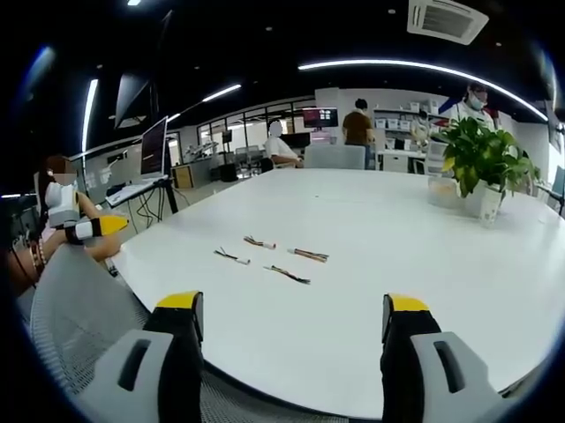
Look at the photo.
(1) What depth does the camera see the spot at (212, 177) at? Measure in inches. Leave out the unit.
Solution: 199.7
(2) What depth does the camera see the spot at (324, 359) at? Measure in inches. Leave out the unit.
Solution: 6.1
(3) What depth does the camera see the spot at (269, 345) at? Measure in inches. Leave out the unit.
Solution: 7.1
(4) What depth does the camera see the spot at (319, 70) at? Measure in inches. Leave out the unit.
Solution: 149.6
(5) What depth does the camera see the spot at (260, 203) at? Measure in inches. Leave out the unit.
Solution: 26.2
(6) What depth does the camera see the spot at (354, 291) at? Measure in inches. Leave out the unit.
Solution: 9.8
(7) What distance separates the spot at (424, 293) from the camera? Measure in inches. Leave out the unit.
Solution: 8.3
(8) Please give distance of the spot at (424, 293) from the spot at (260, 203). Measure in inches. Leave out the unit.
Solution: 22.6
